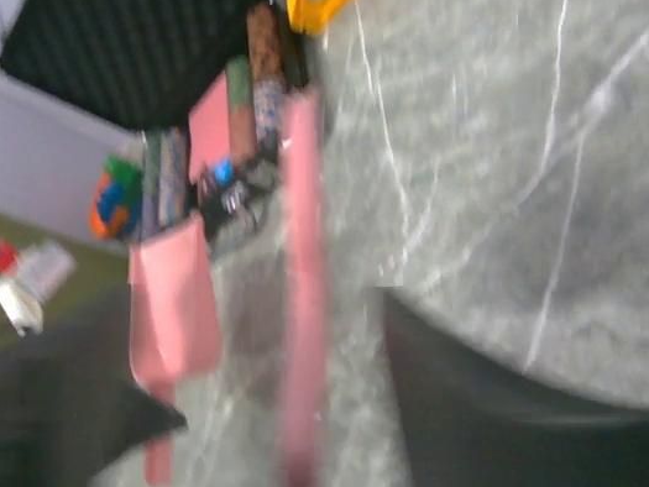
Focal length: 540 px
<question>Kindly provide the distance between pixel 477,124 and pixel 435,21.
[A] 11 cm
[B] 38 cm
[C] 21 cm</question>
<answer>[A]</answer>
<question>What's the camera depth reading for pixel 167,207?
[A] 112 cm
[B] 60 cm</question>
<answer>[B]</answer>
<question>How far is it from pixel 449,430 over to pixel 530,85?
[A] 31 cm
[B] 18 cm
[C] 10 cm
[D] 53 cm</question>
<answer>[A]</answer>
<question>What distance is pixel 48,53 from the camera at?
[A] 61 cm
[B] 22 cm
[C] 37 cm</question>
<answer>[A]</answer>
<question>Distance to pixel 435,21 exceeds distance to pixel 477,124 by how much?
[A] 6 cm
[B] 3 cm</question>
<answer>[A]</answer>
